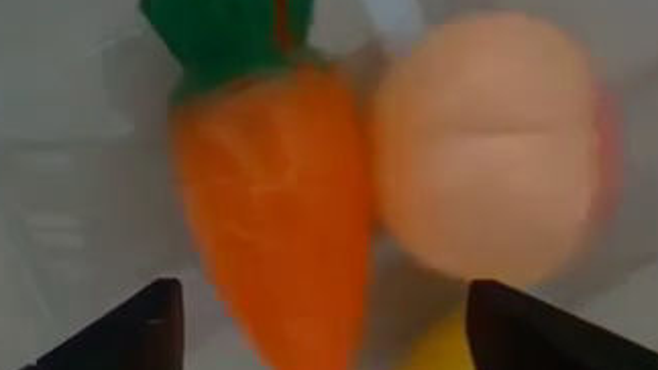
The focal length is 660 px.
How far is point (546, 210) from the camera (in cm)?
11.7
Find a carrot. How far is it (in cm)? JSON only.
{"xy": [267, 127], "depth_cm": 11.5}
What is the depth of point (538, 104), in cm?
11.6
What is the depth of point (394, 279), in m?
0.166
